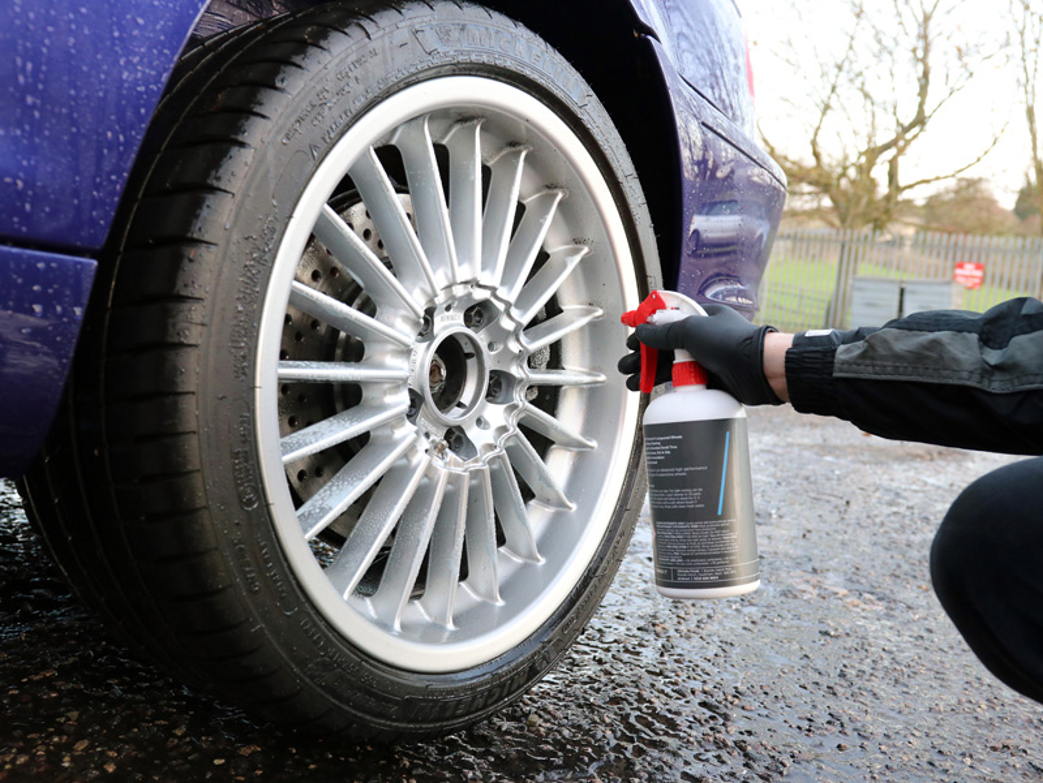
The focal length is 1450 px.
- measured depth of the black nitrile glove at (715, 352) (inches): 45.3
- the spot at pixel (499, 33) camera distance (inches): 48.2
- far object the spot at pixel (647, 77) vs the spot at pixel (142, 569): spot at pixel (647, 77)
